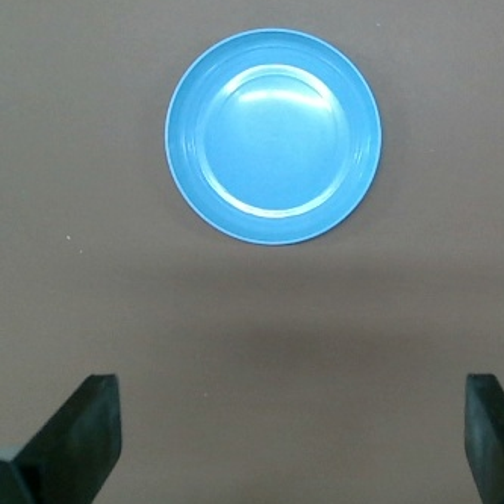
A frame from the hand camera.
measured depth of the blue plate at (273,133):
55.6 cm
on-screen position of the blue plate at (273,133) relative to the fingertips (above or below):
Above
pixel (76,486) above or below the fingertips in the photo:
Below
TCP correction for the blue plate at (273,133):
Left by 4.6 cm, up by 5.8 cm
